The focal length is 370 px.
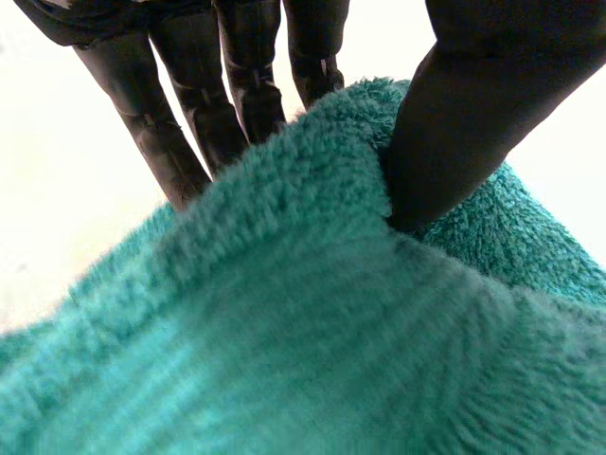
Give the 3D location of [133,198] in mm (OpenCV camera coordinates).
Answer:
(-250, -47, 541)

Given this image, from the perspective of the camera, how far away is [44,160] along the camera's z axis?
529mm

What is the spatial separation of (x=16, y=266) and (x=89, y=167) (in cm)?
16.9

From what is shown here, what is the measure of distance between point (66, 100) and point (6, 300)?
0.966 ft

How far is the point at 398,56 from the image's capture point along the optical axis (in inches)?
24.52

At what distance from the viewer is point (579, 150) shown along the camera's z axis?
0.650 metres

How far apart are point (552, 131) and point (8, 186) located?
866 millimetres

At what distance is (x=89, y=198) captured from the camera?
533 millimetres

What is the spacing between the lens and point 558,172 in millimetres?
638

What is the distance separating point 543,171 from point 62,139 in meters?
0.771

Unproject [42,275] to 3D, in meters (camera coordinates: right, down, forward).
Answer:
(-0.365, 0.062, 0.514)

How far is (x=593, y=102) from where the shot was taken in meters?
0.663

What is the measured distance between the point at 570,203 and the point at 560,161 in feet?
0.299

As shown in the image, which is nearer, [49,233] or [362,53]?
[49,233]

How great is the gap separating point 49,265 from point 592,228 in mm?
735

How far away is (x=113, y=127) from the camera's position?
0.547 m

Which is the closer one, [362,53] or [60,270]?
[60,270]

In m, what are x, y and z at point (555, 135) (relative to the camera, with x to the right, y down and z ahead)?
(0.439, -0.167, 0.643)

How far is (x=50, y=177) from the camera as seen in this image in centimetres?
52.8

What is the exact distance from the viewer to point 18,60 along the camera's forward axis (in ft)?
1.765
